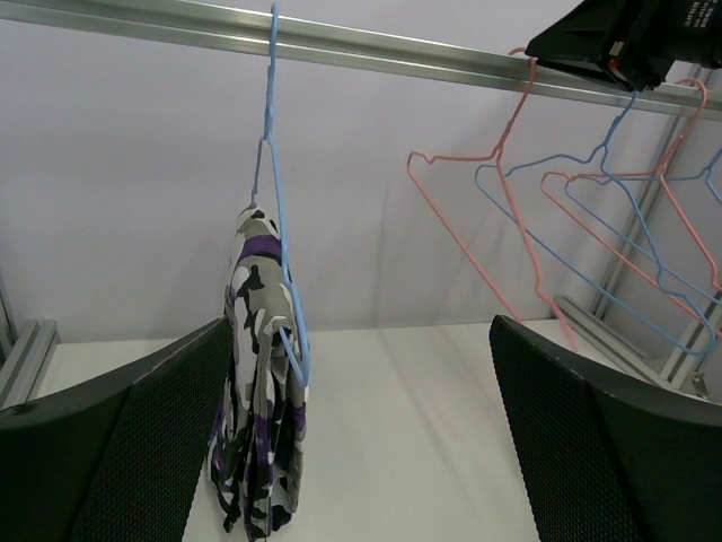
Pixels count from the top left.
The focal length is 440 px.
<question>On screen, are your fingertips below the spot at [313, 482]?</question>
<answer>No.</answer>
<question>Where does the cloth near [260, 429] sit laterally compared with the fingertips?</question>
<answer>0.080 metres to the left.</answer>
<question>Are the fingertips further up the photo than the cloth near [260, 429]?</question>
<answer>Yes.</answer>
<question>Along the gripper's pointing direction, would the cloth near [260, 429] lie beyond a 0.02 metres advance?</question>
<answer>Yes.</answer>
